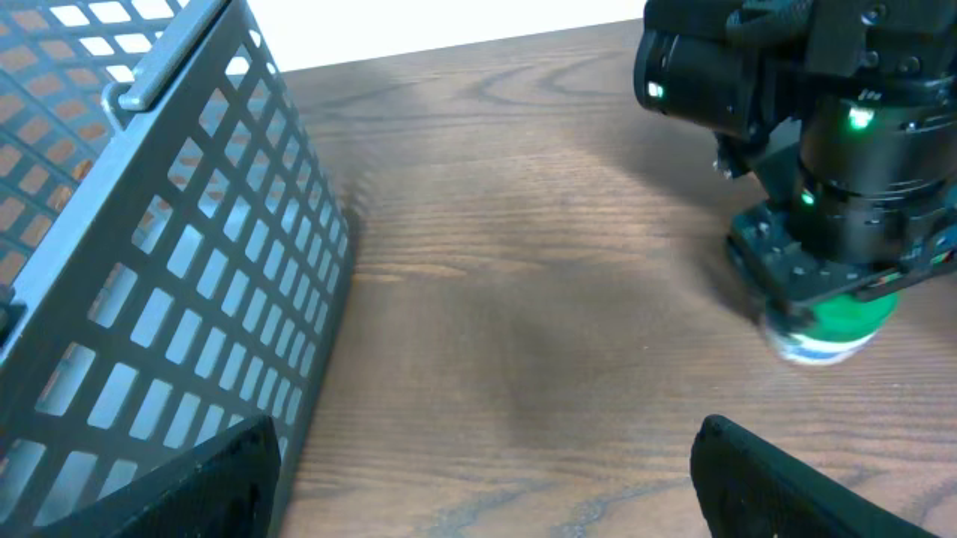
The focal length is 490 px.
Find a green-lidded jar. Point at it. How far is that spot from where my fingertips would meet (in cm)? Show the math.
Where the fingertips would meet: at (476, 441), depth ≈ 9.5 cm
Green-lidded jar: at (853, 319), depth ≈ 28.2 cm
Ahead = object depth - fingertip depth = 28.2 - 9.5 = 18.7 cm
Right of the fingertips ≈ 21.9 cm
Down from the fingertips ≈ -0.4 cm
Distance = sqrt(ahead^2 + right^2 + down^2) = sqrt(18.7^2 + 21.9^2 + (-0.4)^2) = 28.8 cm
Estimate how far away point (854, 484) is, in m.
0.321
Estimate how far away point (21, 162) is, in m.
0.380
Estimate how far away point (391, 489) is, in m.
0.368
